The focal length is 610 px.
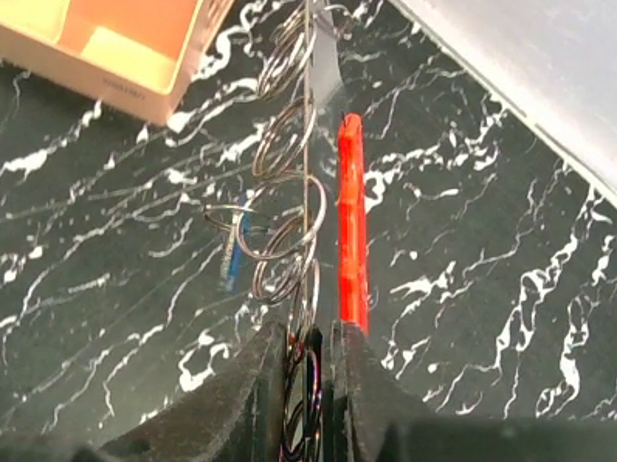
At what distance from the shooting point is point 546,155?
1.854 ft

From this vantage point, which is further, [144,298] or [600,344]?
[600,344]

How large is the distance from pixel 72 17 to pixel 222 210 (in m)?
0.168

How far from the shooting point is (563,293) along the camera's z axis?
50.5 centimetres

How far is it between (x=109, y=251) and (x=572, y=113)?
1.418 feet

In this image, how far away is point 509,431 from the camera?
3.3 cm

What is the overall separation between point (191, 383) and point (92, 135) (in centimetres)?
19.6

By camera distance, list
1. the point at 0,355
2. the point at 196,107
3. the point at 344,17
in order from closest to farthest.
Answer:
1. the point at 0,355
2. the point at 196,107
3. the point at 344,17

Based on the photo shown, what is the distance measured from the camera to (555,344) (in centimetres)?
48.2

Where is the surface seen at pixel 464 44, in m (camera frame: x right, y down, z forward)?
(0.151, -0.180, 0.591)

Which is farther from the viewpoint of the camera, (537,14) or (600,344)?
(537,14)

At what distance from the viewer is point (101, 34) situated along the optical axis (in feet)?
1.605

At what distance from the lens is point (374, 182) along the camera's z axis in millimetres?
503

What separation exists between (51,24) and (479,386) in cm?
41.4

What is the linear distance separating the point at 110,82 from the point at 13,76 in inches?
3.00

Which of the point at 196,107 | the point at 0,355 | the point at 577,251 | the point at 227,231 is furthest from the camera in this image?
the point at 577,251

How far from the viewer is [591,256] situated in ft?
1.738

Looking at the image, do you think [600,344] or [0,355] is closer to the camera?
[0,355]

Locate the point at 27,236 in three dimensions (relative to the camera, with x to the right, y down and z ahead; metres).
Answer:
(-0.186, 0.004, 0.413)

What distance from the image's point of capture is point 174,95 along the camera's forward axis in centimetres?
45.7

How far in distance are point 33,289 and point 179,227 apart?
0.104 m

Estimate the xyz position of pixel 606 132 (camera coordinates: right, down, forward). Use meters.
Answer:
(0.279, -0.092, 0.559)

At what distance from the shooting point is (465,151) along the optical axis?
0.542m
